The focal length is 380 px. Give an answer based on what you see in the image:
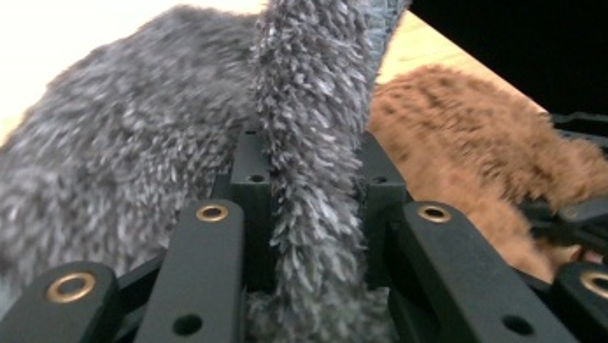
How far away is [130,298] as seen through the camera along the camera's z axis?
0.225ft

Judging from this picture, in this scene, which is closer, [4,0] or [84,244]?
[84,244]

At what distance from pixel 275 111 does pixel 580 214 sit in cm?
18.1

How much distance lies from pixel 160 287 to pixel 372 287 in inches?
1.87

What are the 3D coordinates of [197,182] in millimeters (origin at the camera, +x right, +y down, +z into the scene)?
(-33, 3, 115)

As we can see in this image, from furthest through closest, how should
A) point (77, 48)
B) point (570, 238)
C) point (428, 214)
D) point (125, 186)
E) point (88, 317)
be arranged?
point (77, 48) > point (570, 238) > point (125, 186) > point (428, 214) > point (88, 317)

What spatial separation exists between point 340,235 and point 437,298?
0.025 metres

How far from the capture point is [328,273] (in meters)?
0.080

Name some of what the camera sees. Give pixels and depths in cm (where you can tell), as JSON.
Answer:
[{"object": "brown plush toy", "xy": [468, 144]}, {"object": "grey cloth", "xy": [314, 170], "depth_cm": 8.6}]

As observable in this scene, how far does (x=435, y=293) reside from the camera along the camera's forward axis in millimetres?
63

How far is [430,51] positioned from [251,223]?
1.407 ft

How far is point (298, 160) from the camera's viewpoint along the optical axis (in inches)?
3.42

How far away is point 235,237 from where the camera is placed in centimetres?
6.9

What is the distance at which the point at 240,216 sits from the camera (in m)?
0.076

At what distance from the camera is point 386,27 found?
0.103 meters

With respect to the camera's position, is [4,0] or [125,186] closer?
[125,186]

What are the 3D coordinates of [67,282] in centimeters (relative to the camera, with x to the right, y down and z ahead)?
(-3.8, 1.8, 5.9)

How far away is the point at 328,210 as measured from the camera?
0.083 metres
